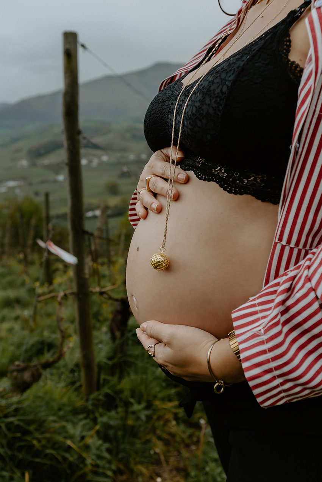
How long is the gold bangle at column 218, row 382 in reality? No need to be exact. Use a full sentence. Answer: Tip to tip, the gold bangle at column 218, row 382 measures about 3 inches.
